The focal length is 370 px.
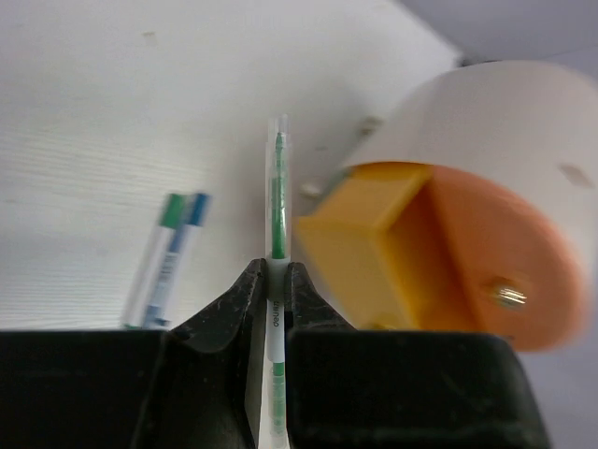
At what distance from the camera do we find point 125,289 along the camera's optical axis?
0.31 metres

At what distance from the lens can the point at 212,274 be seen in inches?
14.64

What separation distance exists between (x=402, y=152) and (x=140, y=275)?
0.788 ft

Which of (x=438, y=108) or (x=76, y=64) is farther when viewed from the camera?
(x=438, y=108)

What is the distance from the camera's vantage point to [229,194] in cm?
37.5

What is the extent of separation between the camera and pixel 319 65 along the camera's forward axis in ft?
1.44

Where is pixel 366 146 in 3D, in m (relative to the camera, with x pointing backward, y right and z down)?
(-0.314, 0.064, -0.070)

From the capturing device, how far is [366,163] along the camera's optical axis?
295 millimetres

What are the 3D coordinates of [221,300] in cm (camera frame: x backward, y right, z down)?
(-9.9, -1.9, 2.0)

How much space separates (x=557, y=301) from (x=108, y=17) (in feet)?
1.32

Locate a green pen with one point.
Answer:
(277, 202)

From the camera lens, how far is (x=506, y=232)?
0.830 ft

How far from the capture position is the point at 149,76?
0.31 metres

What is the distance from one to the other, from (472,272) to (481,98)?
14.5 centimetres

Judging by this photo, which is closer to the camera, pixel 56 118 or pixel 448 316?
pixel 56 118

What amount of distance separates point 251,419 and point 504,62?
0.39 m

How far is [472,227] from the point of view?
265 millimetres

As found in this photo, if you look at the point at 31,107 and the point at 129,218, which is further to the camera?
the point at 129,218
